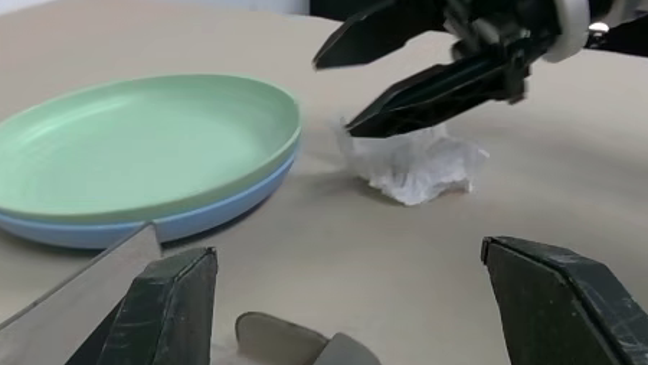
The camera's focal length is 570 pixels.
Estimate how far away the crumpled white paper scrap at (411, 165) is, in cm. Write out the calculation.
Physical size ≈ 8.0 cm
Opposite edges: (349, 170), (484, 161)
Size in pixels = √((484 - 349)² + (170 - 161)²) = 135 px
Depth = focal length · physical size / size in pixels = 570 · 8.0 / 135 = 33.8 cm
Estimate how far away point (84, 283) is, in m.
0.163
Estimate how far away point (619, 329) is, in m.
0.067
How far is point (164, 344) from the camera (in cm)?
6.8
